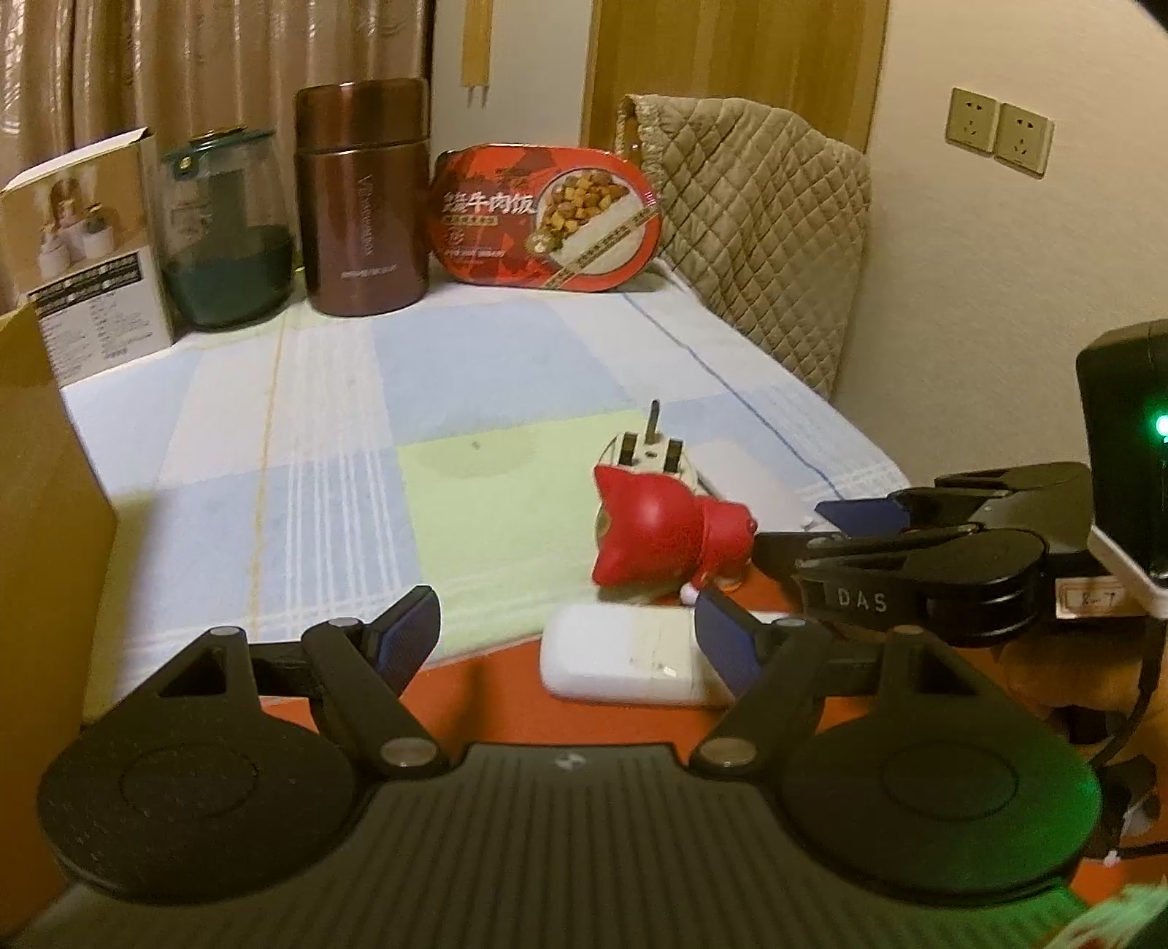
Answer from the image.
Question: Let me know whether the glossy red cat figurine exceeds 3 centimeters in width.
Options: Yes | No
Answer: Yes

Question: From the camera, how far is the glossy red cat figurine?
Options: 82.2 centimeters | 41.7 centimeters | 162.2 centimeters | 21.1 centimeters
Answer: 21.1 centimeters

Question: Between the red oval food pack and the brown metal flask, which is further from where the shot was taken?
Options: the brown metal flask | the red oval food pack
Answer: the red oval food pack

